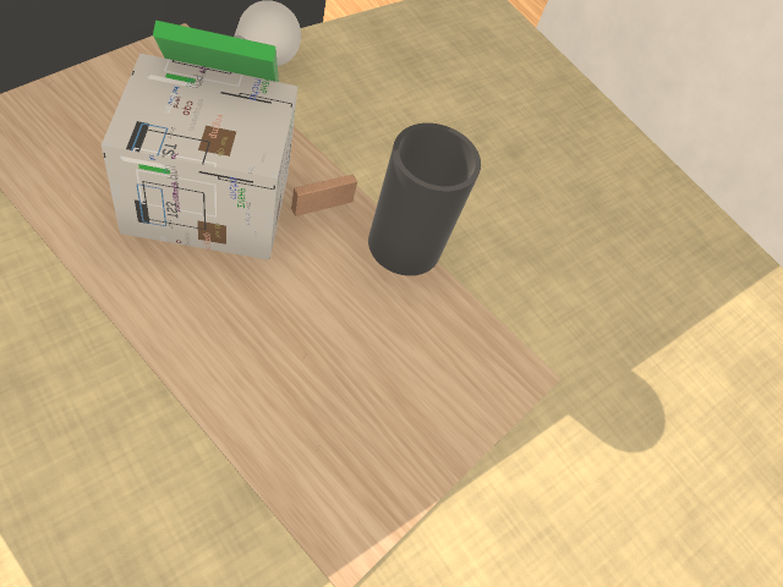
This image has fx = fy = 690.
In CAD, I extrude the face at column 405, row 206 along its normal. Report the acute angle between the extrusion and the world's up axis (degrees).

89

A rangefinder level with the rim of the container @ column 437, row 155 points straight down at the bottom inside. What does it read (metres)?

0.10

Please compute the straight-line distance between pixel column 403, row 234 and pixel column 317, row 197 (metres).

0.09

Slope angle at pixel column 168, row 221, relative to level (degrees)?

90

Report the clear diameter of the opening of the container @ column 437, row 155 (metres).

0.06

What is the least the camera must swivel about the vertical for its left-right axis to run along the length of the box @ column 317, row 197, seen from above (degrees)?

26

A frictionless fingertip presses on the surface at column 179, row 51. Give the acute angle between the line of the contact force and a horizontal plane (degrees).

30

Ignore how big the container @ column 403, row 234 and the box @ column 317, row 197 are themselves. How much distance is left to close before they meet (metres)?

0.03

